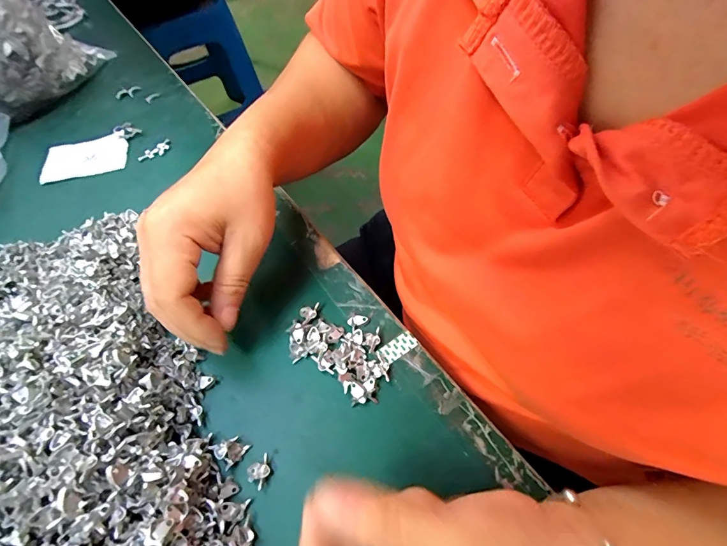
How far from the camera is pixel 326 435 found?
23.5cm

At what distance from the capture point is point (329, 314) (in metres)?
0.275

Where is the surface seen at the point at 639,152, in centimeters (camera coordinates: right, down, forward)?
(8.7, -3.8, 12.2)

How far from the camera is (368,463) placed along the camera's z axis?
0.225 m

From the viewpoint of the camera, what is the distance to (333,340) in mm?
261

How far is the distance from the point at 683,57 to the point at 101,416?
28.8 cm

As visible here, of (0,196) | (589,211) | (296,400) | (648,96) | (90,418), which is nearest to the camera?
(648,96)

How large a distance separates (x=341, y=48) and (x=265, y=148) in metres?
0.104

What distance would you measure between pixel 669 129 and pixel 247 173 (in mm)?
195

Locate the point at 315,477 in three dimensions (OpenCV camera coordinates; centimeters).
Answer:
(-2.8, 11.9, 22.3)

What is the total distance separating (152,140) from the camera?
0.386m

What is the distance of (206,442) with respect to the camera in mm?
232

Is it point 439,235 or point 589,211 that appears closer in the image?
point 589,211

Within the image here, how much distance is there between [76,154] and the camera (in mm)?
377

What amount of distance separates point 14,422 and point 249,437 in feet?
0.388

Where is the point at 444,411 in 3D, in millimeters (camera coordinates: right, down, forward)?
(50, 84, 235)

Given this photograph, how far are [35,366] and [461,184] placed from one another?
0.260 metres

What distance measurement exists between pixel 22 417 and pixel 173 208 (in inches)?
5.28

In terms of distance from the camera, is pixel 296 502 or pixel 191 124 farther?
pixel 191 124

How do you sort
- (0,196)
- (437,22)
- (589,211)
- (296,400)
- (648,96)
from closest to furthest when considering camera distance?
(648,96)
(589,211)
(437,22)
(296,400)
(0,196)

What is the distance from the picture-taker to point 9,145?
373 mm

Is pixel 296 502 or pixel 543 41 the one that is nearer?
pixel 543 41

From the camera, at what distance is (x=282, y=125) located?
0.260 metres
